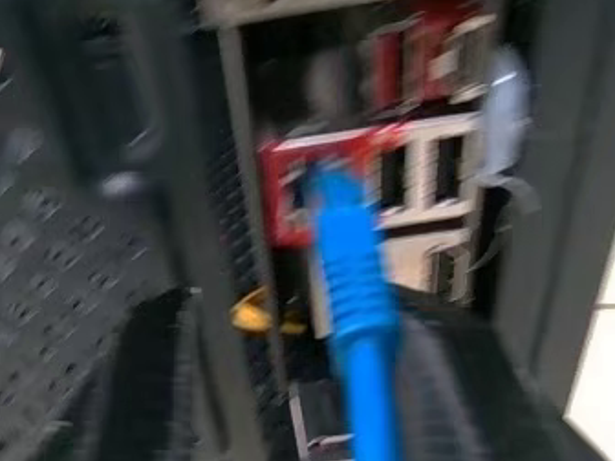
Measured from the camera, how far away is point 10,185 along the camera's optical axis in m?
0.104

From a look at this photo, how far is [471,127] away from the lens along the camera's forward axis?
0.115 meters

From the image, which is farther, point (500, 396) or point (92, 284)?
point (92, 284)

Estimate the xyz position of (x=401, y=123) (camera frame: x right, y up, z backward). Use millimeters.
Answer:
(14, 16, -113)

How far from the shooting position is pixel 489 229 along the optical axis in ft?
0.424

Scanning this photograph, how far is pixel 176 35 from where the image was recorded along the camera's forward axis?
97 mm

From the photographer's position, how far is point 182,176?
4.31 inches

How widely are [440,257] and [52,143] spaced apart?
6.7 centimetres

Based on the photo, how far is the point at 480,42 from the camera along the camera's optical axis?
0.108m

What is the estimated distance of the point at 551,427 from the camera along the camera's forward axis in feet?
0.230

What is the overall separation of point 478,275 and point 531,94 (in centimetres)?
3.7

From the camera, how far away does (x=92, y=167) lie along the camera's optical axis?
0.105 metres

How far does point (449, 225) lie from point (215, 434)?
6.6 cm

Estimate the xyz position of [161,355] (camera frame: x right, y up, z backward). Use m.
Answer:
(-0.016, -0.014, -0.078)

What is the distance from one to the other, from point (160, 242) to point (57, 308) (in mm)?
23

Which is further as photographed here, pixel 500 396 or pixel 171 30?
pixel 171 30

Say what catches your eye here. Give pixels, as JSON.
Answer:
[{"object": "blue ethernet cable", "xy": [352, 353]}]

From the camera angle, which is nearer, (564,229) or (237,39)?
(237,39)
